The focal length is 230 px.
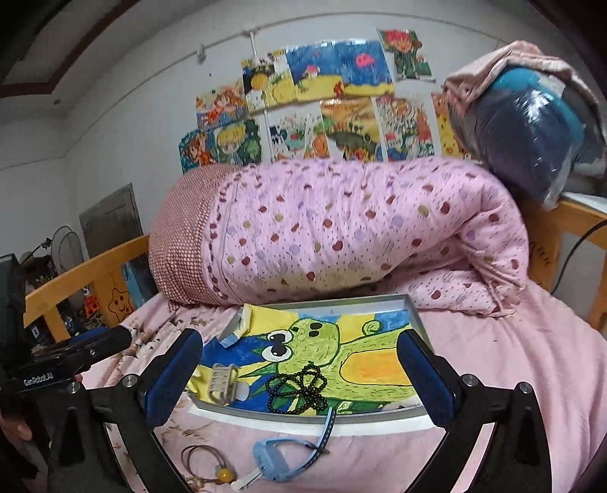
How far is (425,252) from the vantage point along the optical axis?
16.42 inches

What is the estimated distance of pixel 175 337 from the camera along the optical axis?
1.537ft

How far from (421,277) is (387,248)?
0.124m

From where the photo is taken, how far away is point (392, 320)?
15.55 inches

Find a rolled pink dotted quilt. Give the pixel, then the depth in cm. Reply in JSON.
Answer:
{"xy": [360, 228], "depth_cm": 37.3}

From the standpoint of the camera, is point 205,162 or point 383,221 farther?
point 205,162

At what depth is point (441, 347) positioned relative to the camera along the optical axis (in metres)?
0.306

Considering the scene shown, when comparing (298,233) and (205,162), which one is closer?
(298,233)

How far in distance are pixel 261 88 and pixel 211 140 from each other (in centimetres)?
38.0

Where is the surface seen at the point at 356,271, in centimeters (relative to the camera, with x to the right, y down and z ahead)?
(9.9, 1.2, 39.8)

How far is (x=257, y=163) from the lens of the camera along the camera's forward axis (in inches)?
42.48

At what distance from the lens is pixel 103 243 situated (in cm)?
142.5

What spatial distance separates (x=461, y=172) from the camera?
30.8cm

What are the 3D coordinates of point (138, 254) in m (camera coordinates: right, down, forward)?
(-0.515, -0.033, 0.620)

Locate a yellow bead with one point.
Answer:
[225,475]

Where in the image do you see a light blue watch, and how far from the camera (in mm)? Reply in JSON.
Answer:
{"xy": [273, 459], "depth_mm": 183}

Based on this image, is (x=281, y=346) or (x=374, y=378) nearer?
(x=374, y=378)

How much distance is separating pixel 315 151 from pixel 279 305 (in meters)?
0.838

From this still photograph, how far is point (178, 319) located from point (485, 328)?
683 mm

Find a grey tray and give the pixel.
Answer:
(415, 309)

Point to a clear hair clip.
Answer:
(222, 381)

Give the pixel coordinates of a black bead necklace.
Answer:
[300,389]

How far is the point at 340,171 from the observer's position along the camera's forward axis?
1.642 feet
